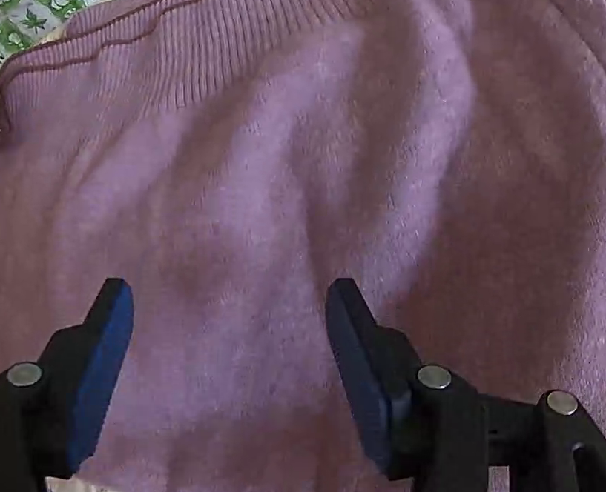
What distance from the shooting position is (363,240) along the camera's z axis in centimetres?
15.8

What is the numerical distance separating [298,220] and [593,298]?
10.6 cm

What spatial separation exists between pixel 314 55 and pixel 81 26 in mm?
220

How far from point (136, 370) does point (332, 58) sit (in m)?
0.161

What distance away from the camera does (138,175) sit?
0.673ft

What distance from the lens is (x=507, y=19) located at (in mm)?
138

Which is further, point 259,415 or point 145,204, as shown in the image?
point 145,204

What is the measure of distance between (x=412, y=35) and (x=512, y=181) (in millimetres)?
66

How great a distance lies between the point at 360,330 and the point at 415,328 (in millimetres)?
58

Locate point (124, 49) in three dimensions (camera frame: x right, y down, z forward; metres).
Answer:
(-0.110, -0.122, 0.251)

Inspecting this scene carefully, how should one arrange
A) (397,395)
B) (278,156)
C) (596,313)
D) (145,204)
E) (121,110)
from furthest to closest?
(121,110)
(145,204)
(278,156)
(596,313)
(397,395)

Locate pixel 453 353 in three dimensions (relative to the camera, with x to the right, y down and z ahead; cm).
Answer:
(4.9, 3.5, 14.0)

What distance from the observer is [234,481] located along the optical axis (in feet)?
0.548

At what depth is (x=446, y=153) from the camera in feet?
0.469

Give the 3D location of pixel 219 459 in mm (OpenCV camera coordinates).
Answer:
(-31, 90, 173)

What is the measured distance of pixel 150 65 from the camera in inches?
9.12

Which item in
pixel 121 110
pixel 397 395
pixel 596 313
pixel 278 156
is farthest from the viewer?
pixel 121 110

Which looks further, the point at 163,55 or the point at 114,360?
the point at 163,55

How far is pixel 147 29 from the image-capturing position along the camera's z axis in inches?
9.83

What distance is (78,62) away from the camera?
268mm

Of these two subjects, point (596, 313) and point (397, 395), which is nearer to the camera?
point (397, 395)

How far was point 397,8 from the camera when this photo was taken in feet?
0.521

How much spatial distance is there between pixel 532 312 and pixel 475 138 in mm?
57
